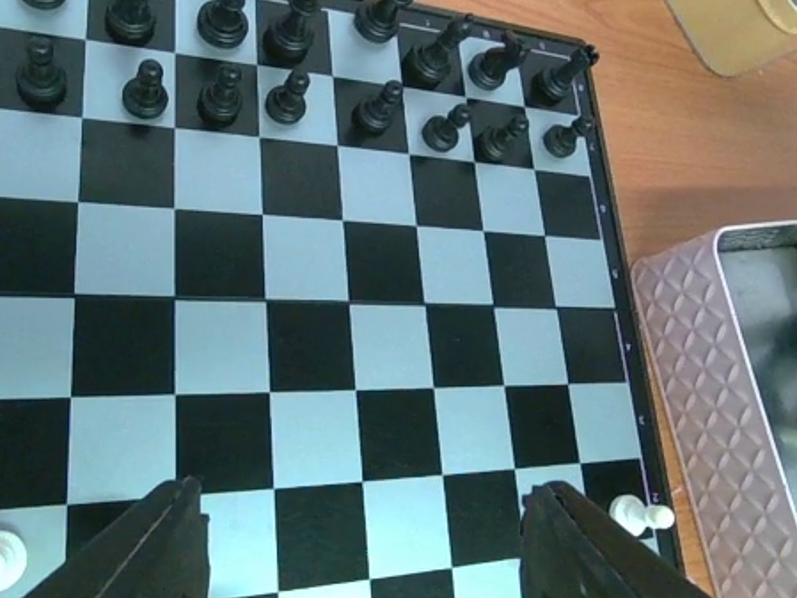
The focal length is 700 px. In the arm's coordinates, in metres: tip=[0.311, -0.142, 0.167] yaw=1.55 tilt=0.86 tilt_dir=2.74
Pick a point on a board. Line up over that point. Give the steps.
Board: pixel (371, 334)
Going straight down, the gripper lands at: (192, 524)
Gap right in the picture ≈ 0.061 m
Gap up in the picture ≈ 0.066 m
Picture right, in the arm's axes = (cos(yaw), sin(yaw)) = (cos(1.55), sin(1.55)) = (0.021, 1.000)
Picture up, in the arm's axes = (-sin(yaw), cos(yaw)) = (-1.000, 0.021)
Move = gap right × picture right + gap up × picture up = 0.061 × (0.021, 1.000) + 0.066 × (-1.000, 0.021) = (-0.065, 0.062) m
New position = tip + move = (0.311, -0.142) + (-0.065, 0.062) = (0.246, -0.080) m
Distance to move = √((-0.065)² + 0.062²) = 0.090 m
Lined up before moving (within 0.02 m)? 0.090 ≥ 0.02, so no
